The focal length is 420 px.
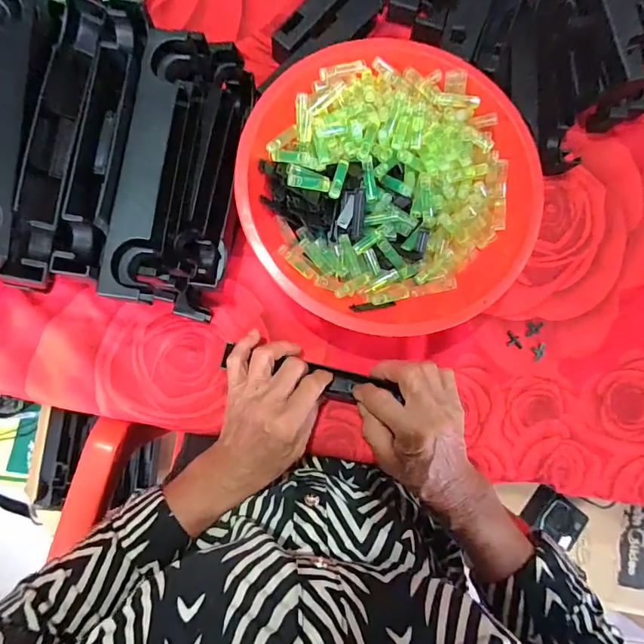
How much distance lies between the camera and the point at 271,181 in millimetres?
369

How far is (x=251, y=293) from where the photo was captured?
40.1cm

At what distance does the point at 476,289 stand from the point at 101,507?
0.40 metres

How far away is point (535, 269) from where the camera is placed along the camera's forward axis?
16.57 inches

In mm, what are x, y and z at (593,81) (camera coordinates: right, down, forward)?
(265, -236, 411)

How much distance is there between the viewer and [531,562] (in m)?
0.33

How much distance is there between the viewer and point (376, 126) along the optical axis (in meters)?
0.37

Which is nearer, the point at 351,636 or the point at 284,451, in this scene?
the point at 351,636

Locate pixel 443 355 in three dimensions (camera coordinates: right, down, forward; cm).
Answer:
(11.6, 3.2, 40.2)

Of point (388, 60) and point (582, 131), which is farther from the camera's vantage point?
point (582, 131)

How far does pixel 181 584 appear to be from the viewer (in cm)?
22.4

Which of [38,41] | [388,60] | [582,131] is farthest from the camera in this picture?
[582,131]

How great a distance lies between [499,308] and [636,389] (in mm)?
169

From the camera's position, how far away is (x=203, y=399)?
38.6 centimetres

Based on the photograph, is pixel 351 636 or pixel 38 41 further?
pixel 38 41

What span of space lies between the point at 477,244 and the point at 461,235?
0.054 feet

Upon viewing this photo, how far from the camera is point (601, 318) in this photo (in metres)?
0.43

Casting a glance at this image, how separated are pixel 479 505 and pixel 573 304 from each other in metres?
0.23

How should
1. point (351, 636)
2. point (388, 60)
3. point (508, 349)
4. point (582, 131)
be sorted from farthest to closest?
point (582, 131)
point (508, 349)
point (388, 60)
point (351, 636)

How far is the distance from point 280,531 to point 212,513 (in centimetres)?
6.0

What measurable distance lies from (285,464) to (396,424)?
0.10 metres

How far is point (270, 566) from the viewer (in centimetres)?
24.2

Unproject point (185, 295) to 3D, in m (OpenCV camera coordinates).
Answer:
(-0.122, -0.023, 0.376)
